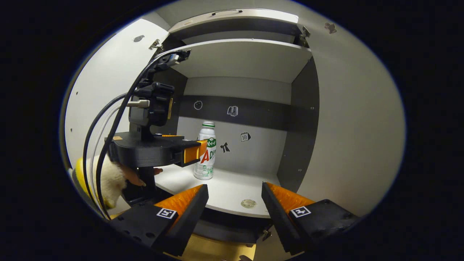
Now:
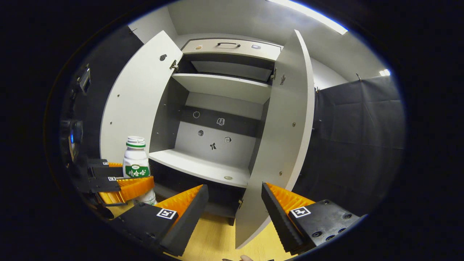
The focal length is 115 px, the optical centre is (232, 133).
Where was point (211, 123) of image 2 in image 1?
[220, 115]
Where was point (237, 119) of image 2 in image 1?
[258, 106]
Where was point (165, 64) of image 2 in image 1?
[143, 45]
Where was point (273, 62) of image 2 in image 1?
[295, 24]
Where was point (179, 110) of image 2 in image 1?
[176, 102]
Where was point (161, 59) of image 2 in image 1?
[135, 40]
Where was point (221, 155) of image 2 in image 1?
[237, 160]
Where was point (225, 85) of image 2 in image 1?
[231, 54]
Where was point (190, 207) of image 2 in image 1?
on the gripper
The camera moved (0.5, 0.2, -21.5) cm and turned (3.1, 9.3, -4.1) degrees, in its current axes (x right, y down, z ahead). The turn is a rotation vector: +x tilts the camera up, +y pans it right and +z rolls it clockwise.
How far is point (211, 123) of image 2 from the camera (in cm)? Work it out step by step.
Match in image 1: (220, 115)
Lens distortion: small
Without the rotation = (220, 115) rotated by (-3.1, -9.3, 4.1) degrees = (202, 119)
Disparity in x = 202 - 211 = -9 px, too small to triangulate
Estimated depth ≈ 65.8 cm
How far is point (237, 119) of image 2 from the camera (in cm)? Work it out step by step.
Match in image 1: (258, 106)
Lens distortion: small
Without the rotation = (258, 106) rotated by (-3.1, -9.3, 4.1) degrees = (240, 114)
Disparity in y = 114 - 119 = -5 px, too small to triangulate
Estimated depth ≈ 65.3 cm
